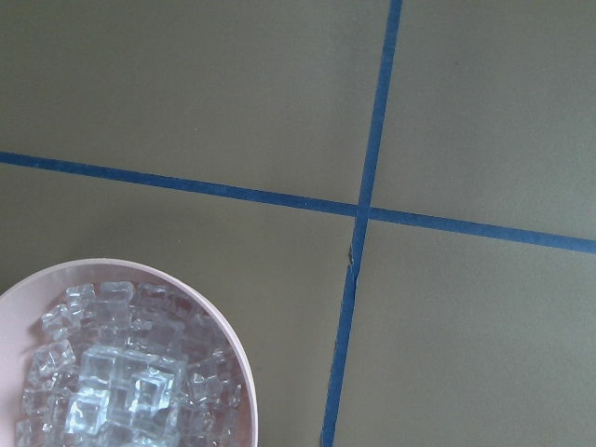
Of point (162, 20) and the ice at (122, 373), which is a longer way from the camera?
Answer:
point (162, 20)
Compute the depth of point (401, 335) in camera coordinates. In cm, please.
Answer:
34.5
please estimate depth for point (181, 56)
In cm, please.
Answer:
38.1
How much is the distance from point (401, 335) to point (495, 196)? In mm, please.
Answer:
135
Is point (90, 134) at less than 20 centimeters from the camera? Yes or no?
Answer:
No.
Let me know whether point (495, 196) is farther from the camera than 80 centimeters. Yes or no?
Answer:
No.
